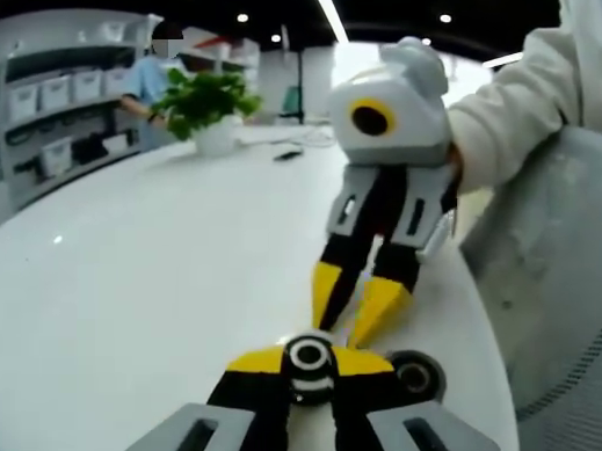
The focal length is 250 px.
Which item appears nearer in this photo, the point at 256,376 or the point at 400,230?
the point at 256,376

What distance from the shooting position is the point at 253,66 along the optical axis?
388.8cm

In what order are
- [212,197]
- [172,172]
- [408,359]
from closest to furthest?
[408,359]
[212,197]
[172,172]

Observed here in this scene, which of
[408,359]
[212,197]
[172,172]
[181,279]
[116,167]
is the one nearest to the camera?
[408,359]

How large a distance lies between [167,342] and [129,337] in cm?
3.5

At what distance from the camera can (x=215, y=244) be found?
0.258 meters

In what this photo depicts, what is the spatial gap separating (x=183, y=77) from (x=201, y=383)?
0.832m

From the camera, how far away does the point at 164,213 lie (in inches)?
13.19

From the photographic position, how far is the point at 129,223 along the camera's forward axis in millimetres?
310

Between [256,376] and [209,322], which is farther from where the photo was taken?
[209,322]

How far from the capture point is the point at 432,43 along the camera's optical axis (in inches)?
132.29

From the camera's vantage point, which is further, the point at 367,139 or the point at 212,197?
the point at 212,197

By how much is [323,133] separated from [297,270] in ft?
3.652

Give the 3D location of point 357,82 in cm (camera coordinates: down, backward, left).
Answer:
(-8.4, -12.6, -3.3)

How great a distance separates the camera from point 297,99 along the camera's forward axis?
1.878m

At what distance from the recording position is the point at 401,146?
13.9 cm

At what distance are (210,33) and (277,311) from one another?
4418 mm

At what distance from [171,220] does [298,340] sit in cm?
27.0

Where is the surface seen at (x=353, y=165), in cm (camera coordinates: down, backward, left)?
(-4.7, -18.7, -4.1)

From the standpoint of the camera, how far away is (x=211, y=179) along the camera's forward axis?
0.495 m

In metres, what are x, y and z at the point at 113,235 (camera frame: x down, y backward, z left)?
(0.013, -0.275, 0.265)

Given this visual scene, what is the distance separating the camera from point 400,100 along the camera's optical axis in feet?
0.387

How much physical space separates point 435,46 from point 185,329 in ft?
18.271
